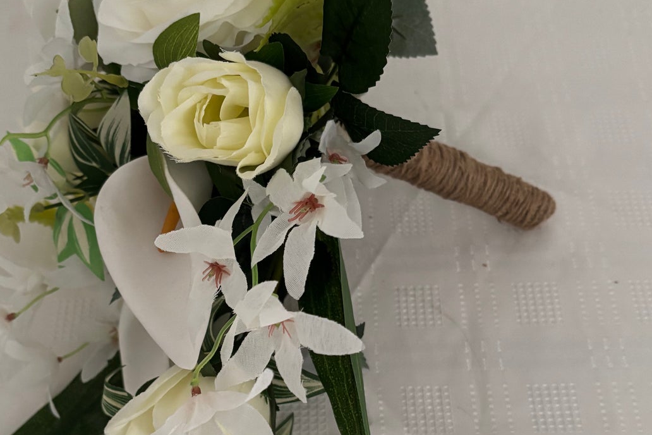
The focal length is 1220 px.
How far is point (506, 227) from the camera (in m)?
0.810
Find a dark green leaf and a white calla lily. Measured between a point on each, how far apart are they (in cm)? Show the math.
Dark green leaf: at (347, 391), depth ~ 55.8 cm
White calla lily: at (142, 258), depth ~ 57.5 cm
Gap in the image plane ~ 11.4 cm
Depth gap = 57.5 - 55.8 = 1.7 cm
Straight-line distance = sqrt(gap in the image plane**2 + depth gap**2) = sqrt(11.4**2 + 1.7**2) = 11.5 cm
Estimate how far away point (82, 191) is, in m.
0.632
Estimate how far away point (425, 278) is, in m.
0.797
